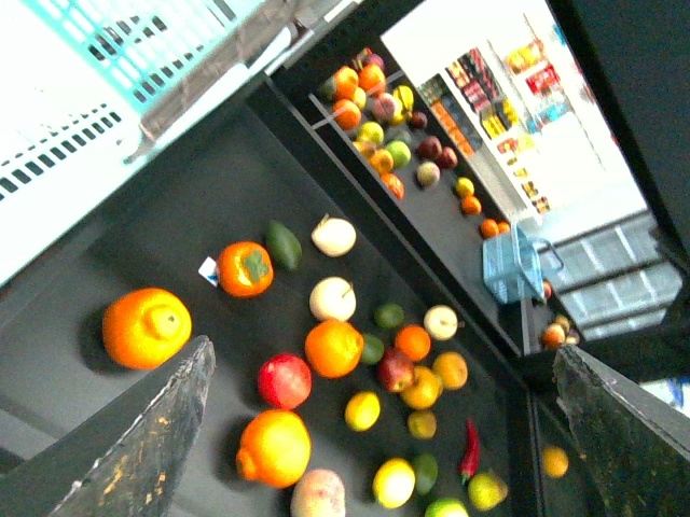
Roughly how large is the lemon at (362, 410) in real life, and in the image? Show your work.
Actual size ≈ 6.3 cm
Edge pixels: (362, 392), (362, 430)
Apparent size = 430 - 392 = 38 px
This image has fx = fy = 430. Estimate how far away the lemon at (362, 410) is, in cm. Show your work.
Depth = focal length · actual size / apparent size = 430 · 6.3 / 38 = 71.3 cm
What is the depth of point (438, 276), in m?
1.24
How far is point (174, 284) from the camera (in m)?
0.61
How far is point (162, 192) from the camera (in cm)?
64.9
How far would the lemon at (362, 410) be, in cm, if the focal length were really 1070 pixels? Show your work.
Depth = focal length · actual size / apparent size = 1070 · 6.3 / 38 = 177.4 cm
